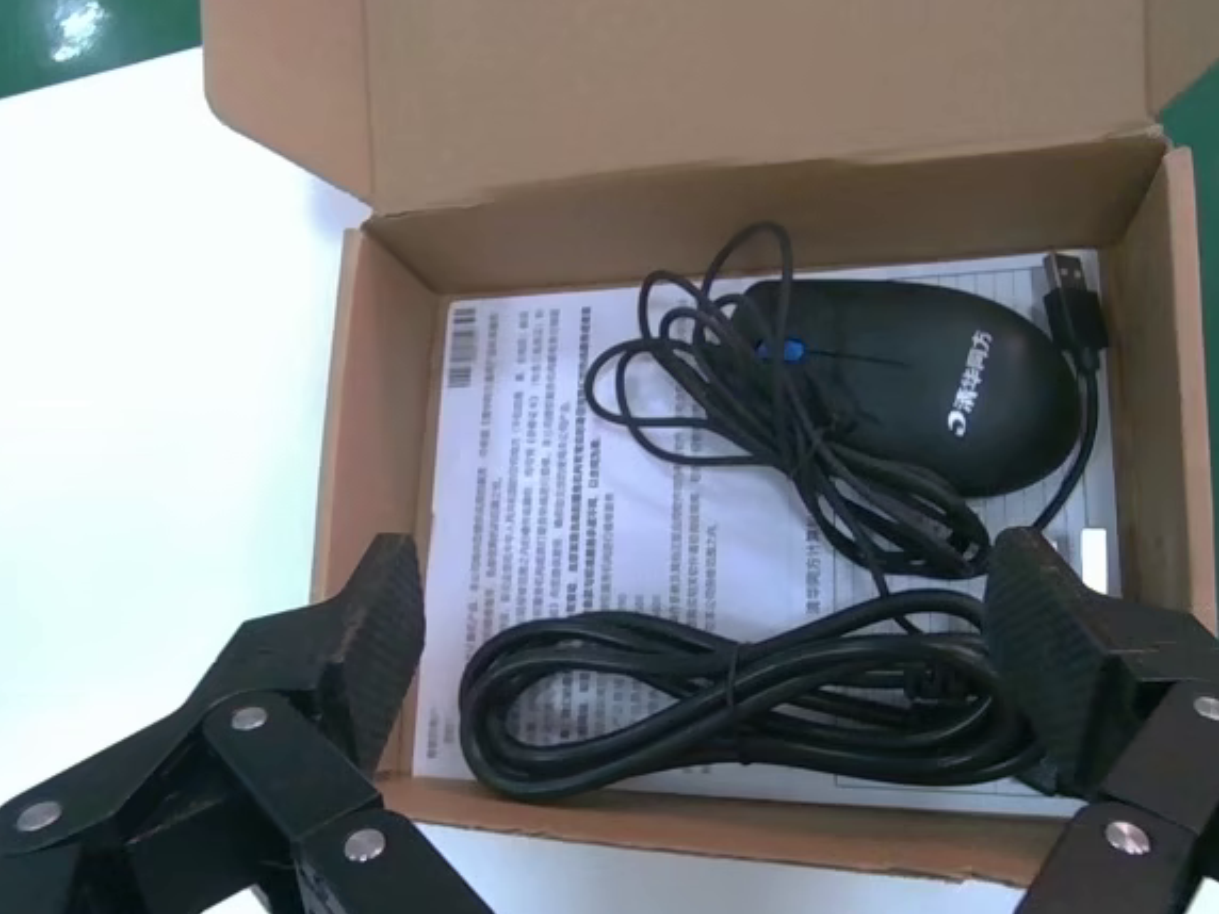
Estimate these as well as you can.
Swinging the camera to the left, is the black mouse at (x=945, y=378) lost from view later or earlier than the middle of the current shot?
Answer: Earlier.
Which half of a mirrored copy of this photo contains the black mouse at (x=945, y=378), right or left?
Answer: Left.
